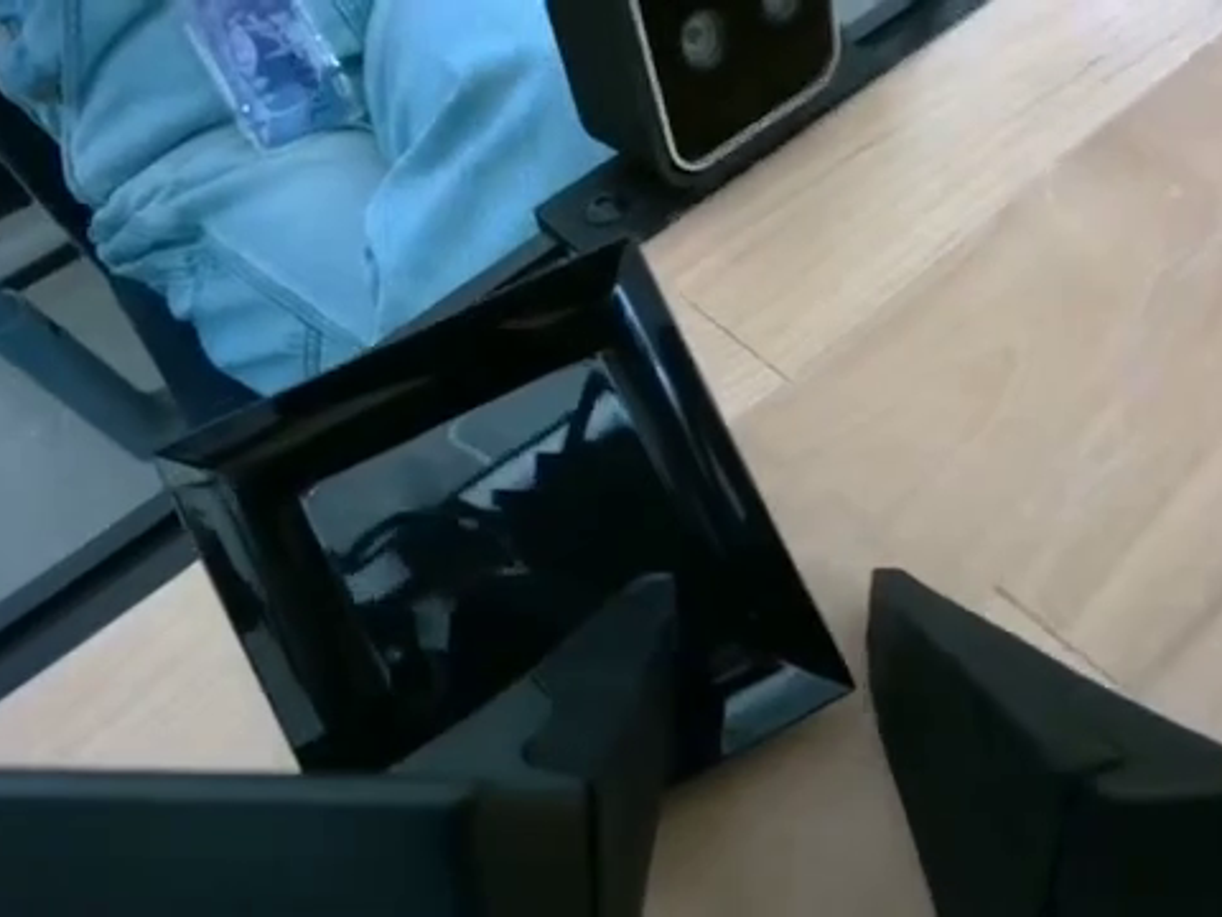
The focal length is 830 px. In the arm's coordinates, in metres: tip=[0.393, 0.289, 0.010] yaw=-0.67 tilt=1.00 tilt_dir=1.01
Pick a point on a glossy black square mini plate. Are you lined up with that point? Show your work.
Glossy black square mini plate: at (502, 551)
Going straight down, the gripper lands at: (758, 604)
Offset right in the picture ≈ -0.032 m
Offset up in the picture ≈ 0.004 m
Picture right, in the arm's axes = (cos(yaw), sin(yaw)) = (cos(-0.67), sin(-0.67)) = (0.784, -0.621)
Picture up, in the arm's axes = (-sin(yaw), cos(yaw)) = (0.621, 0.784)
Move = offset right × picture right + offset up × picture up = -0.032 × (0.784, -0.621) + 0.004 × (0.621, 0.784) = (-0.023, 0.023) m
Goal = tip + move = (0.393, 0.289) + (-0.023, 0.023) = (0.370, 0.312) m
Distance to move = √((-0.023)² + 0.023²) = 0.033 m
Lined up (within 0.02 m)? 0.033 ≥ 0.02, so no
